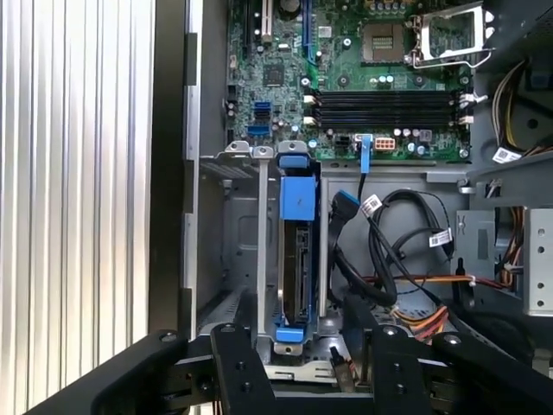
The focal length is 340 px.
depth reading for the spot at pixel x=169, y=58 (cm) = 19.9
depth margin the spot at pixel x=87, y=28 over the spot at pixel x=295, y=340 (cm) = 18.5
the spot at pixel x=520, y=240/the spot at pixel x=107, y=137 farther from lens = spot at pixel x=107, y=137
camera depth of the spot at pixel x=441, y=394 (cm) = 9.8
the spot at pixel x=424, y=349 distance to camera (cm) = 10.4
